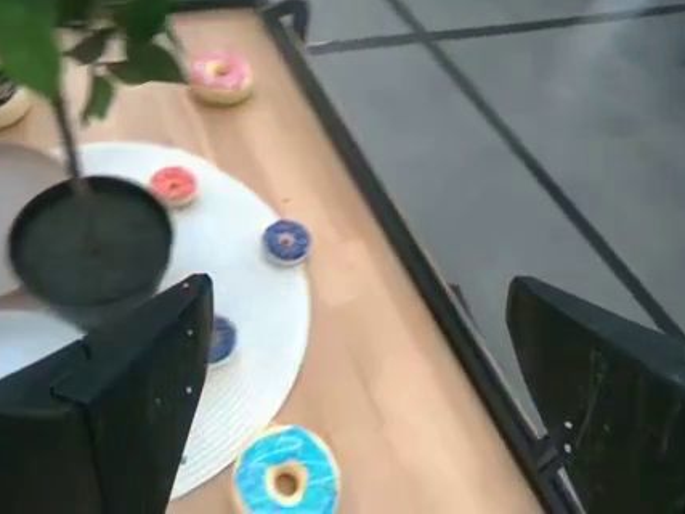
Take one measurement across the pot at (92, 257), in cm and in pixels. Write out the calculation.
True size ≈ 11.6 cm
Edge pixels: (40, 300), (147, 193)
Size in the image = √((147 - 40)² + (300 - 193)²) = 151 px
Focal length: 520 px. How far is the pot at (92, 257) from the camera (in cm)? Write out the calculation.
Distance = focal length × true size / size in the image = 520 × 11.6 / 151 = 39.9 cm
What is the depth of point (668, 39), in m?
3.20
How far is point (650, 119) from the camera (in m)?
2.60
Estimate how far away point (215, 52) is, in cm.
70.9
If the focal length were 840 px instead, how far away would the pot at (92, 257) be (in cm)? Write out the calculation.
Distance = focal length × true size / size in the image = 840 × 11.6 / 151 = 64.5 cm
